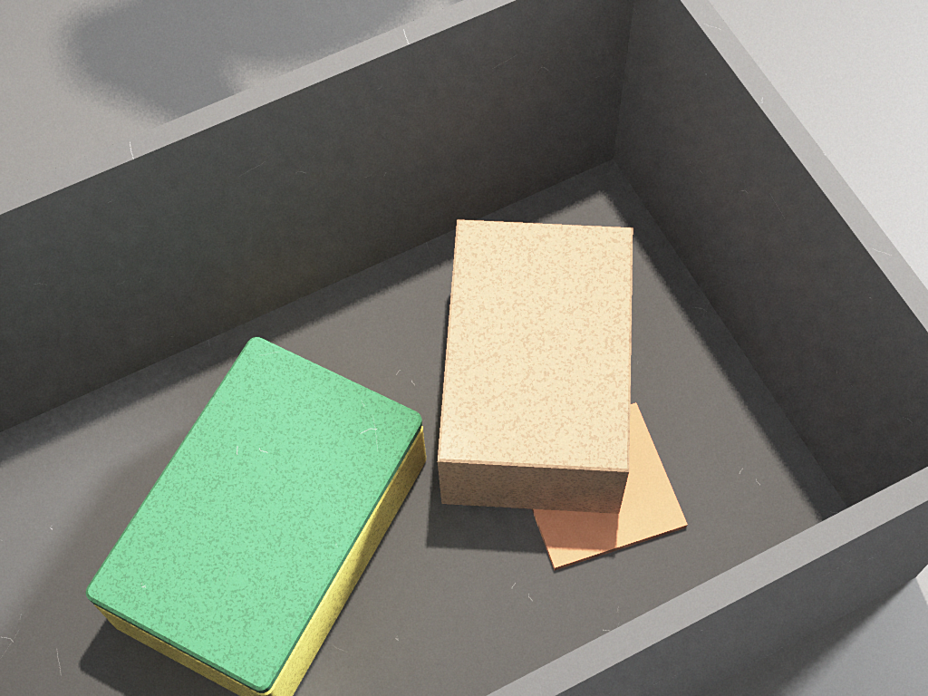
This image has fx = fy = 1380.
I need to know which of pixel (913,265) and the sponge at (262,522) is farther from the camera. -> pixel (913,265)
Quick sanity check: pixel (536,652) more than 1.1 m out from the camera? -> nope
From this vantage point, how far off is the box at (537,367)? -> about 0.451 m
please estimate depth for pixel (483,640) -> about 0.456 m
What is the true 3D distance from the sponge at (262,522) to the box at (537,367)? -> about 0.102 m
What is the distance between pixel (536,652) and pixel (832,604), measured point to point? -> about 0.096 m
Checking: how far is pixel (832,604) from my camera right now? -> about 0.425 m
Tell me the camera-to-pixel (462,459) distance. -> about 0.438 m
